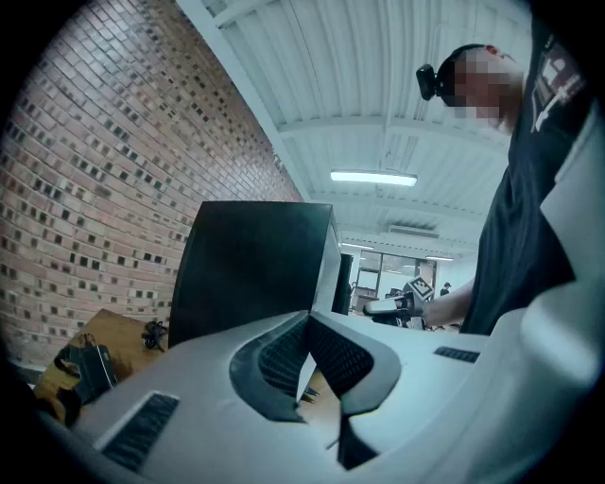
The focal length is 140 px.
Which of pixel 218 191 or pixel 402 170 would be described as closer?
pixel 218 191

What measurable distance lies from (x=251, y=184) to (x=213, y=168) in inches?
19.80

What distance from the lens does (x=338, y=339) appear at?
0.072 meters

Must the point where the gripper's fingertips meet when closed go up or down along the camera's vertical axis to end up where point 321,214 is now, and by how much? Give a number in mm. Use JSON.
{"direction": "up", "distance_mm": 96}

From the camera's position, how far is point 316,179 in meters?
2.538

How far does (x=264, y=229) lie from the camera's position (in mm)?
264

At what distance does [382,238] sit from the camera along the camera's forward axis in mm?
3495

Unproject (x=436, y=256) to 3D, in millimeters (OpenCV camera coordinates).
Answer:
(3688, 487, 3106)

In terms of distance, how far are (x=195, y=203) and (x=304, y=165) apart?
187.8 cm

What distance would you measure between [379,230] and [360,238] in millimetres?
538

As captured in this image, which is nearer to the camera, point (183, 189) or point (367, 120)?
point (183, 189)

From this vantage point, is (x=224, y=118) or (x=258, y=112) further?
(x=258, y=112)

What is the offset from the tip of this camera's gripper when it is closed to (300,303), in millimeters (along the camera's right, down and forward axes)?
(-13, 44, 93)

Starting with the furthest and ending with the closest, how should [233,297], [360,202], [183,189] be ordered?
[360,202] > [183,189] > [233,297]

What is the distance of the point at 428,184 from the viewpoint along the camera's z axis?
1.812m

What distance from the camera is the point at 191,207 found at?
892 mm

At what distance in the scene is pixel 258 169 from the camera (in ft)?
4.948

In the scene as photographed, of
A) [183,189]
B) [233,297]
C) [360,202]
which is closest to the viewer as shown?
[233,297]

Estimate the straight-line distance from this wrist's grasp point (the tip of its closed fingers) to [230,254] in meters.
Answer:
0.225

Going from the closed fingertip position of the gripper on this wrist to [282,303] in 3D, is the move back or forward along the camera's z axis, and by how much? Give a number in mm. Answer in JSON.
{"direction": "forward", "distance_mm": 100}

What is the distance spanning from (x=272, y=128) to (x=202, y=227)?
183.8 cm

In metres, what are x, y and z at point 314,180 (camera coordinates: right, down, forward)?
(0.203, -1.122, 2.577)

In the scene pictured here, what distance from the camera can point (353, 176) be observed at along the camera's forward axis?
6.034ft

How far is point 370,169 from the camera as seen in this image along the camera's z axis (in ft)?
6.465

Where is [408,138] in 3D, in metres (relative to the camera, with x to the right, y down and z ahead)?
(1.283, -1.231, 1.284)

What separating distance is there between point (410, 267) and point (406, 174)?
9.427 ft

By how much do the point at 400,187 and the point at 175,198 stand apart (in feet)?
9.733
